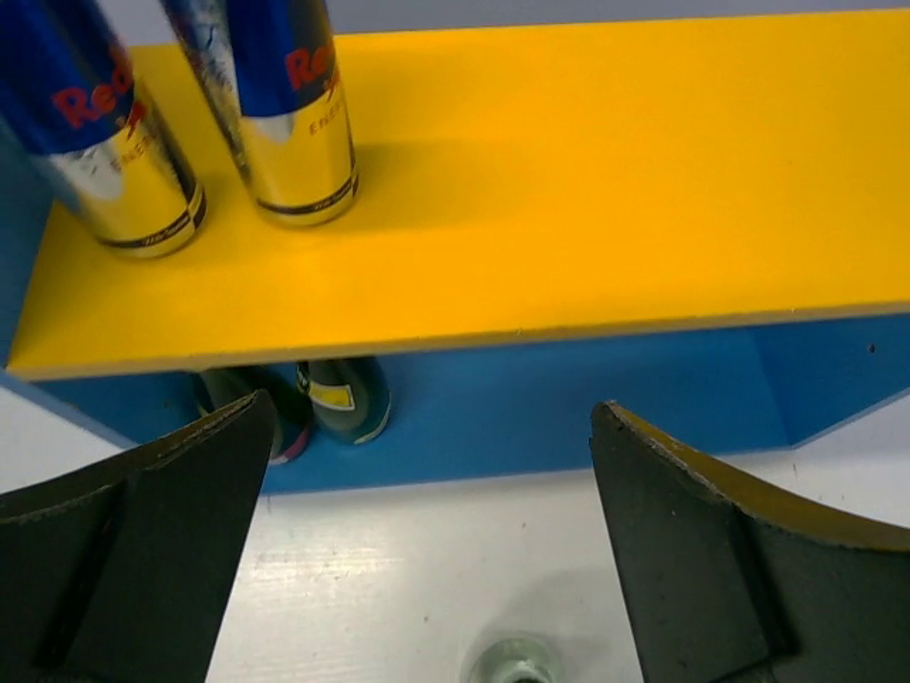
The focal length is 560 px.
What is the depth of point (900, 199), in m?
0.27
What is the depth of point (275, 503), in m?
0.47
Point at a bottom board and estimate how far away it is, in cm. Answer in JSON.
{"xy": [478, 411], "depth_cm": 49.6}
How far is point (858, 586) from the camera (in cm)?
5.2
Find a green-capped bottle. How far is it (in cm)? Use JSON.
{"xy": [349, 394], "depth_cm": 38.7}
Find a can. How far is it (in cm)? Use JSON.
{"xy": [77, 110], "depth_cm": 18.0}
